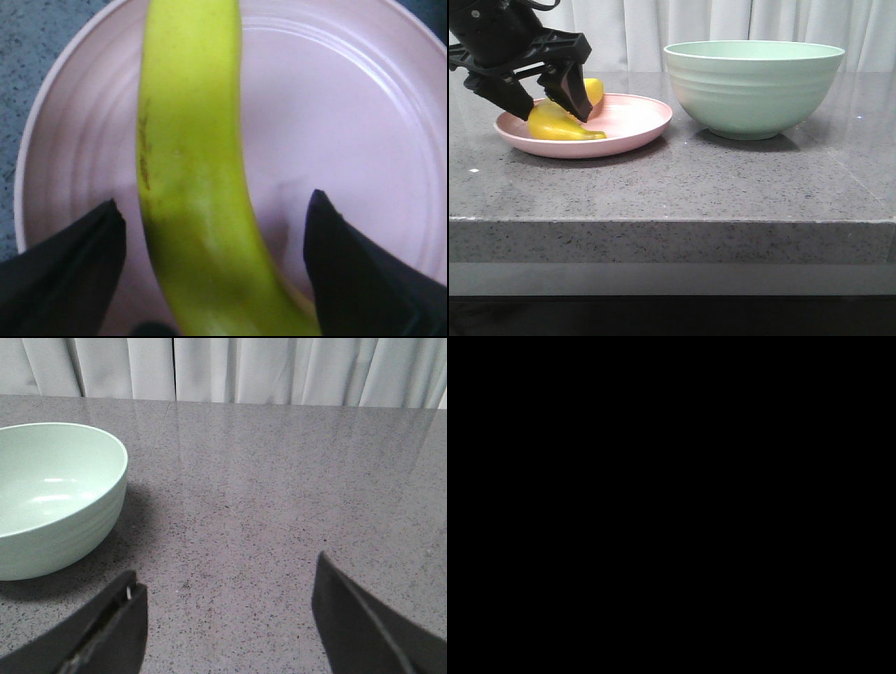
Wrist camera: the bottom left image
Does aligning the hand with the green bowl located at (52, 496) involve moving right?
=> no
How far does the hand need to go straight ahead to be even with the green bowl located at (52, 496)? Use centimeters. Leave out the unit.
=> 29.5
